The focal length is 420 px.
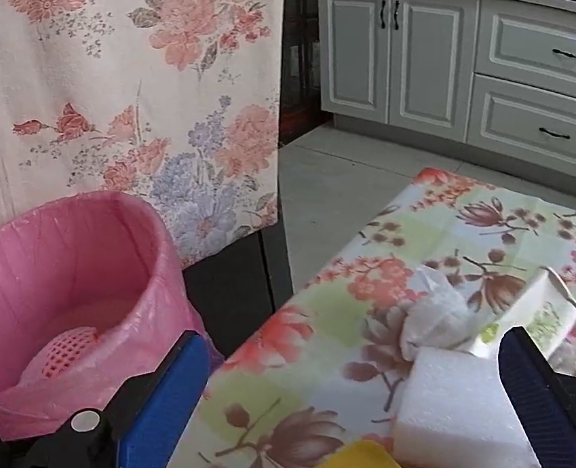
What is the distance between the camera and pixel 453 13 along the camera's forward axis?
1.367 metres

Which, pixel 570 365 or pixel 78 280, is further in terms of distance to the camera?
pixel 78 280

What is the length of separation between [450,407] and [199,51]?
0.520m

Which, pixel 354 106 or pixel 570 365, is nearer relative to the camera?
pixel 570 365

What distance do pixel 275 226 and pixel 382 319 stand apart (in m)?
0.529

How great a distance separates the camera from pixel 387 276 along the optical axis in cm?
35.4

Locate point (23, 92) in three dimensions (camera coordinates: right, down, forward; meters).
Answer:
(-0.293, -0.147, 0.369)

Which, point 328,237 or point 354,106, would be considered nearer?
point 328,237

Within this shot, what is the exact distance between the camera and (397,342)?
29.7 cm

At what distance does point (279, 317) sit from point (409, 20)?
5.192 feet

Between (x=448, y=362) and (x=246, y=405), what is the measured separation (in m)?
0.140

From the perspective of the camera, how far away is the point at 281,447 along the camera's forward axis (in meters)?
0.242

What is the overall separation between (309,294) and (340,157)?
5.136 feet

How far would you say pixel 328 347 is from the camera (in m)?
0.302

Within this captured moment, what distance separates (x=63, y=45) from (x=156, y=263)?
0.282m

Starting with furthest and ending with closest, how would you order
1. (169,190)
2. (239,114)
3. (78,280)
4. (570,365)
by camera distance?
(239,114), (169,190), (78,280), (570,365)

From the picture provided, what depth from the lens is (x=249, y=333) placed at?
88.8 centimetres

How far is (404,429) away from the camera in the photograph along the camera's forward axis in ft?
0.617

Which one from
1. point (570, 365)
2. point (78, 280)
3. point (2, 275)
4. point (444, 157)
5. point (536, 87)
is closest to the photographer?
point (570, 365)

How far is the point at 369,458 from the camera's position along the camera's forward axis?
7.85 inches

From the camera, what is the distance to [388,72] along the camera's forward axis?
1703 mm

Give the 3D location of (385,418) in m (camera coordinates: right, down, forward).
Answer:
(0.060, 0.121, 0.249)

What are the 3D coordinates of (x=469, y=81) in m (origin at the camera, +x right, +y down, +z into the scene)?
(0.708, -0.616, 1.476)
